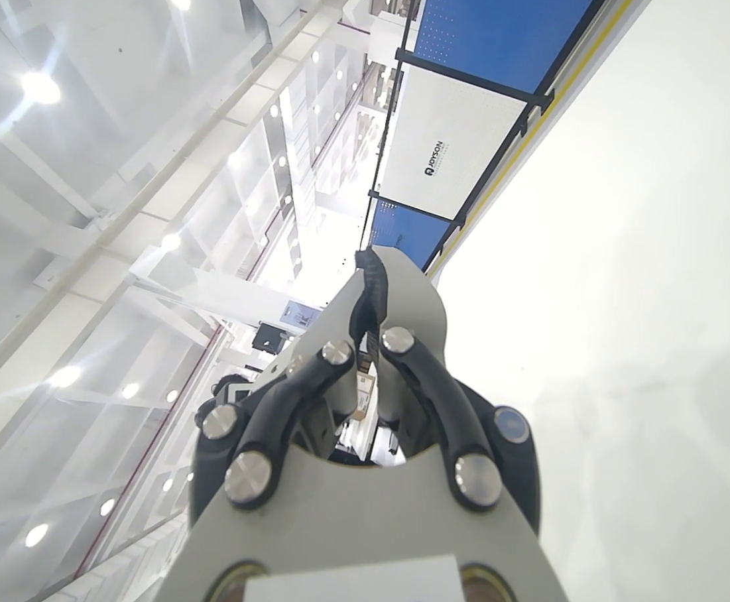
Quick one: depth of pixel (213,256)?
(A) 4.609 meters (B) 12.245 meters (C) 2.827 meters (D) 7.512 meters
D
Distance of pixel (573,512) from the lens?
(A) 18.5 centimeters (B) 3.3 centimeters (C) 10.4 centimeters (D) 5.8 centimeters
A
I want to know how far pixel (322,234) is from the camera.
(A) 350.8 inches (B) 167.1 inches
A
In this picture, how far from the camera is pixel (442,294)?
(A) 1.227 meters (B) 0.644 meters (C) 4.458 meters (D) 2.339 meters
B
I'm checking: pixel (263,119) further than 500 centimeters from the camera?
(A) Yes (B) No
A
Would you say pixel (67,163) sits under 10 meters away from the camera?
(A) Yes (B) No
A
